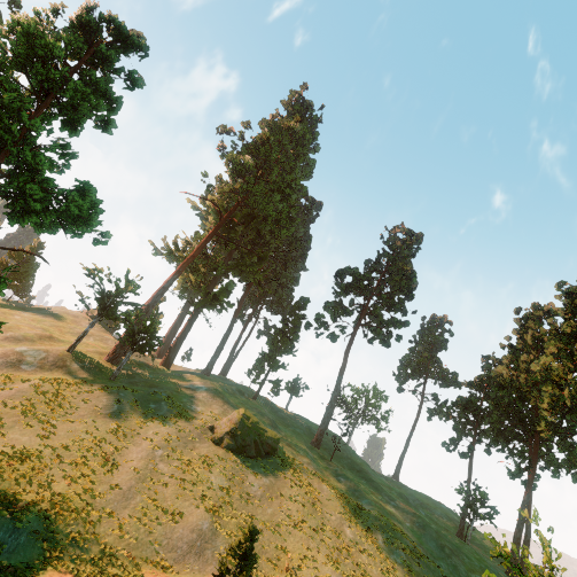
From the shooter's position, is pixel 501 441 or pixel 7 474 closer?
pixel 7 474

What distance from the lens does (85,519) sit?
20.7 meters

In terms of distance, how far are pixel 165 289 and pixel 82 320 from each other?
22.6 metres

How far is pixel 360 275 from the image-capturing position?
5113cm

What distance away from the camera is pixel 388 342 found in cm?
5298

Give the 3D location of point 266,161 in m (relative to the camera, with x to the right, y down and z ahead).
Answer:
(-2.98, -18.36, 51.52)

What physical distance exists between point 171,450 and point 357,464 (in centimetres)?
2595

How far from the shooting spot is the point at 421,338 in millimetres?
67224

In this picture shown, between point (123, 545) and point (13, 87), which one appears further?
point (123, 545)

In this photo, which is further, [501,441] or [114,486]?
[501,441]

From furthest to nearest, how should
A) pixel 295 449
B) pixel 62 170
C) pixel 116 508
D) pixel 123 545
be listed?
pixel 295 449, pixel 116 508, pixel 123 545, pixel 62 170

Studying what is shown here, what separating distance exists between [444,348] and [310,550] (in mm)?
49966

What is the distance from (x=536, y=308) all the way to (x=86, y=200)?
167 feet

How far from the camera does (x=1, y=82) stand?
13.6 m

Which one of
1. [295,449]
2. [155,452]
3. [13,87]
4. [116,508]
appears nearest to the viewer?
[13,87]

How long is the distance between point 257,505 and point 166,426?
9.47 metres

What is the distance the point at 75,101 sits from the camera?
51.6 ft

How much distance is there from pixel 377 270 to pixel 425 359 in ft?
59.0

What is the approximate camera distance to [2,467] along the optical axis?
21.5m

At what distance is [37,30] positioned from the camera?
14785mm

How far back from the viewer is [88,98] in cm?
1617

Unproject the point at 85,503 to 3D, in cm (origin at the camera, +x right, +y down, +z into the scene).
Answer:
(-1101, 1161, 2178)

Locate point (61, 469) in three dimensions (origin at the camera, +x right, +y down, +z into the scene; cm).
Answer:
(-1331, 1057, 2345)
